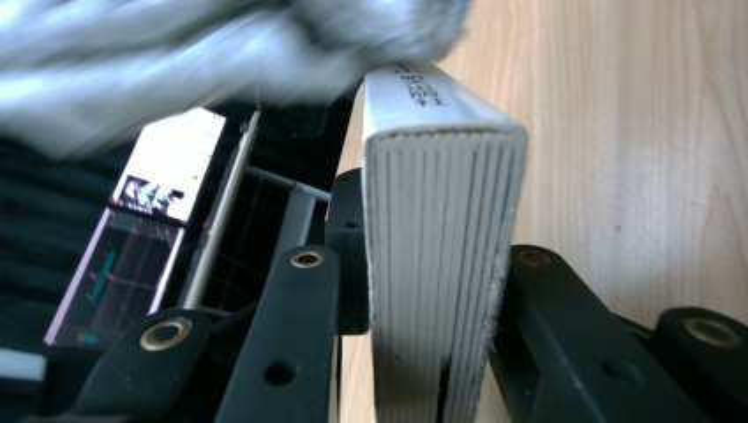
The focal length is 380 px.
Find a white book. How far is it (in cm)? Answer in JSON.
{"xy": [445, 145], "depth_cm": 5.3}
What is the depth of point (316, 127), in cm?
197.6
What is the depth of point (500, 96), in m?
0.297
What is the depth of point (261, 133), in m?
2.260
